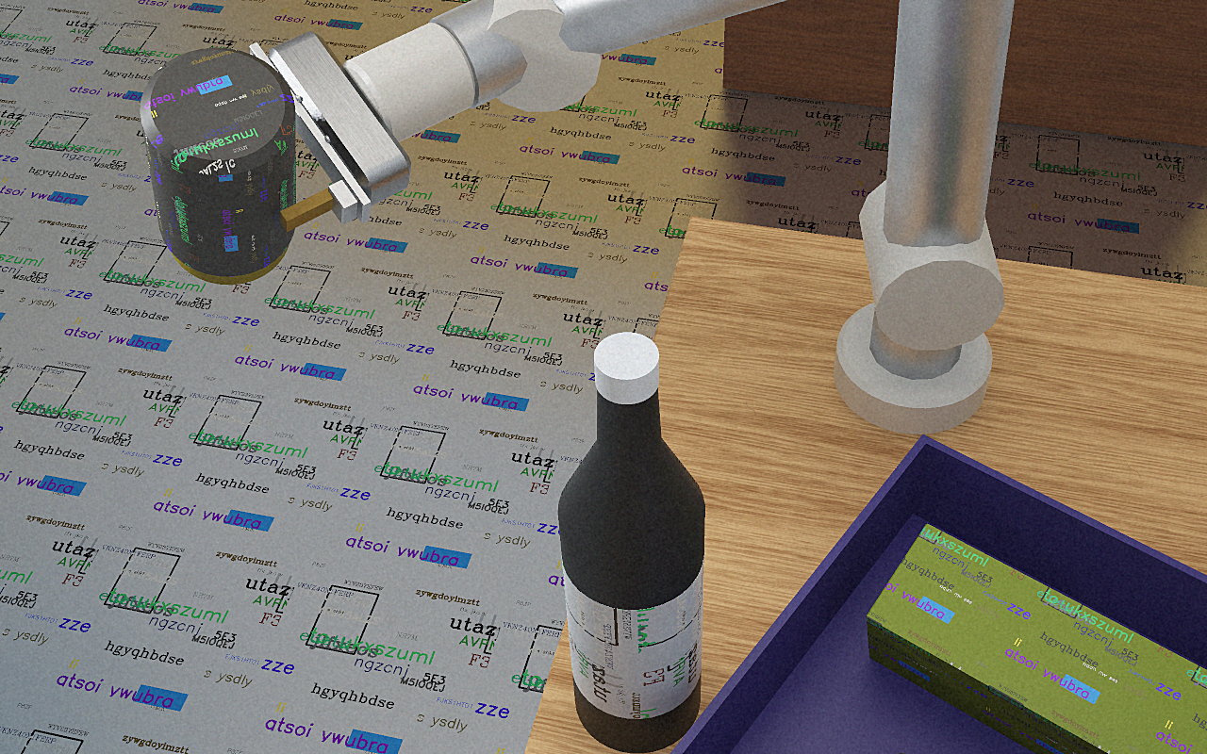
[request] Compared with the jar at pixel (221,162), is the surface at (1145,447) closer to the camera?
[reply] no
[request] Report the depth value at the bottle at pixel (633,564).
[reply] 76.1 centimetres
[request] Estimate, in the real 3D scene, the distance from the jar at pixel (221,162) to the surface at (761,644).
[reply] 40.6 centimetres
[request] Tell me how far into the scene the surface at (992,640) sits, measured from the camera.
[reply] 86.0 centimetres
